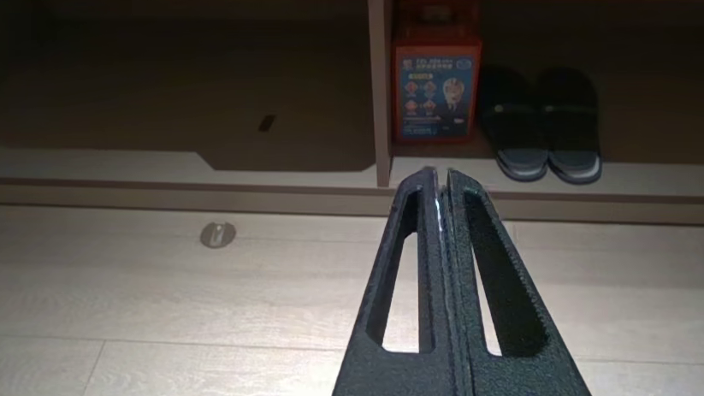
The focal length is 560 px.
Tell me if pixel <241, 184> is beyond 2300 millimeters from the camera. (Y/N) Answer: N
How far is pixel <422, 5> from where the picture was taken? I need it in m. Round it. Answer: I'd say 0.90 meters.
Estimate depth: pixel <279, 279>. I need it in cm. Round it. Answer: Looks like 89 centimeters.
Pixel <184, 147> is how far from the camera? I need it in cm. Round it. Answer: Around 100 centimeters.
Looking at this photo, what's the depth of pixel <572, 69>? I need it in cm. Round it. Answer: Around 104 centimeters.
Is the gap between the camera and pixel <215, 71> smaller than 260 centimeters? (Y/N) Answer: Y
